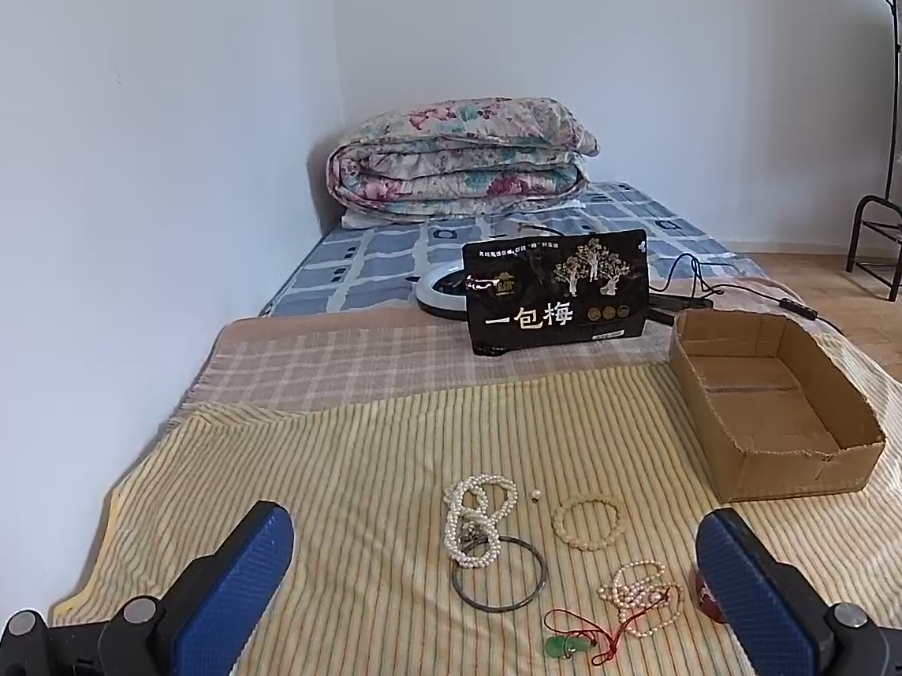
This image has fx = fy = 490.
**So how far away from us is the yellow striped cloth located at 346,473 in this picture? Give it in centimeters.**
44.0 cm

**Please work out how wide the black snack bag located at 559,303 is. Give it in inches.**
5.4 in

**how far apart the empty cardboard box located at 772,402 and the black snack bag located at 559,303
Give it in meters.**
0.284 m

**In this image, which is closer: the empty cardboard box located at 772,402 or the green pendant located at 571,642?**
the green pendant

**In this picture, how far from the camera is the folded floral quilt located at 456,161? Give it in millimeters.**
1216 mm

